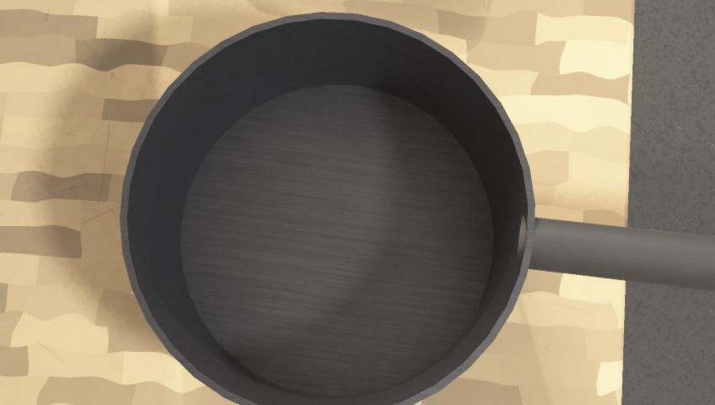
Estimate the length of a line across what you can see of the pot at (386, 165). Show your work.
True size ≈ 15.9 cm
Edges: (329, 12), (463, 371)
Size in pixels = √((463 - 329)² + (371 - 12)²) = 383 px
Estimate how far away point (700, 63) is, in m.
1.107
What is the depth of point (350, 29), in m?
0.396
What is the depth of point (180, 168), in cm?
43.9
